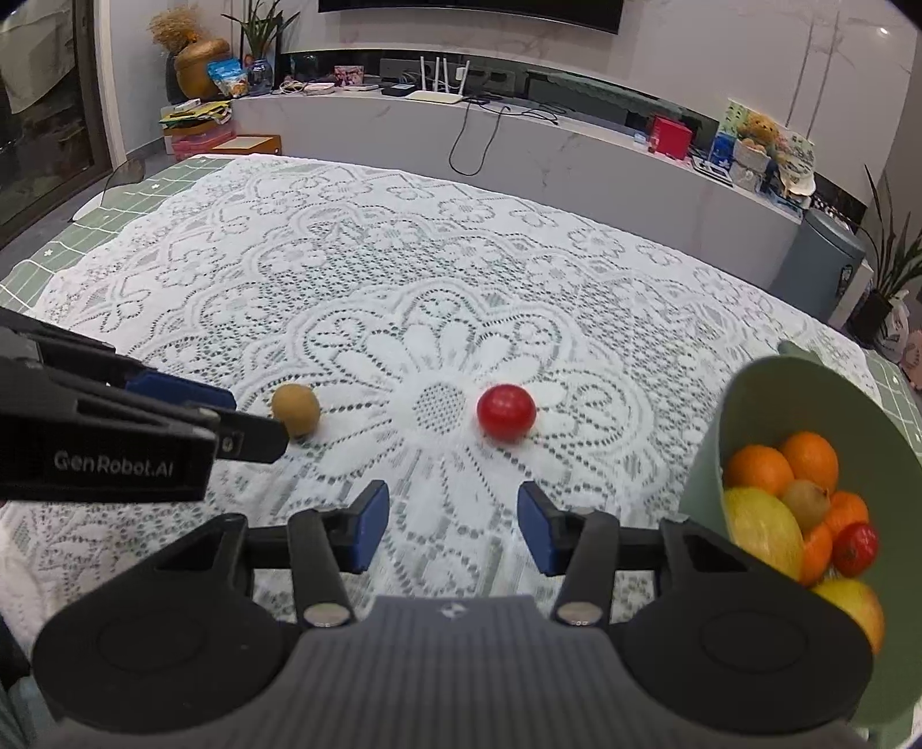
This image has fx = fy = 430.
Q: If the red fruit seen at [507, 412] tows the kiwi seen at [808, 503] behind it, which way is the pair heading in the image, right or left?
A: left
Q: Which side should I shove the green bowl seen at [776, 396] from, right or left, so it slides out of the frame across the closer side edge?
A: left
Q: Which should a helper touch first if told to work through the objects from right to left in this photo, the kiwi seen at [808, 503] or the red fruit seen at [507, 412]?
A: the kiwi
